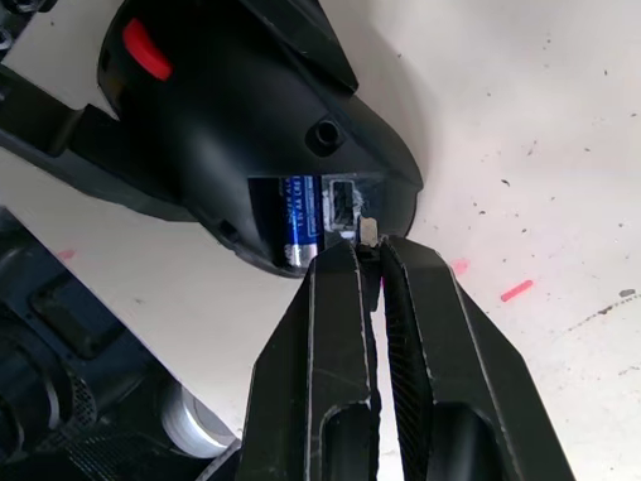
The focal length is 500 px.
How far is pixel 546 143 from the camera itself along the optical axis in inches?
5.60

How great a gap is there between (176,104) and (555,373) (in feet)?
0.50

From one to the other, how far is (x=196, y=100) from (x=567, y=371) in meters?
0.15

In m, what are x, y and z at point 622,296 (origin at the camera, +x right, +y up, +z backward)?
(0.095, -0.017, -0.155)

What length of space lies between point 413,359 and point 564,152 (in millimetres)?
103

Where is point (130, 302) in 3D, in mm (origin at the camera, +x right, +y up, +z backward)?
(-81, -26, -210)

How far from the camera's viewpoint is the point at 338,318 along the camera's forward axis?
70 mm

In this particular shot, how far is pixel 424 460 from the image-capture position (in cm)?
6.4

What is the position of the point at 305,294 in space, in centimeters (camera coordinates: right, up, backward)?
(-0.2, -0.8, -7.7)

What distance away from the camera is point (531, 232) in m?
0.15

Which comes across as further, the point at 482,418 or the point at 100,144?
the point at 100,144

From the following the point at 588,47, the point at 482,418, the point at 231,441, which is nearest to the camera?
the point at 482,418

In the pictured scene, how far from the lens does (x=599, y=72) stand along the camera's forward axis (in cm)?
13.1

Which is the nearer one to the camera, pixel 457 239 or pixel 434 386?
pixel 434 386

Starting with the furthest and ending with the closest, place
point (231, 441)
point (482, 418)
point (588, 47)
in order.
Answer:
point (231, 441) > point (588, 47) > point (482, 418)

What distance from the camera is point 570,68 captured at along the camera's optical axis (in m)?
0.13

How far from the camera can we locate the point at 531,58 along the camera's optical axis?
0.439 ft

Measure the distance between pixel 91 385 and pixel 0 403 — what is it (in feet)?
0.20

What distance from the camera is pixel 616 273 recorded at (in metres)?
0.15

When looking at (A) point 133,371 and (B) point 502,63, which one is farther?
(A) point 133,371

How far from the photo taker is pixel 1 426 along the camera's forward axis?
323 millimetres

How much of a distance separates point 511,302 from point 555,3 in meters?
0.09
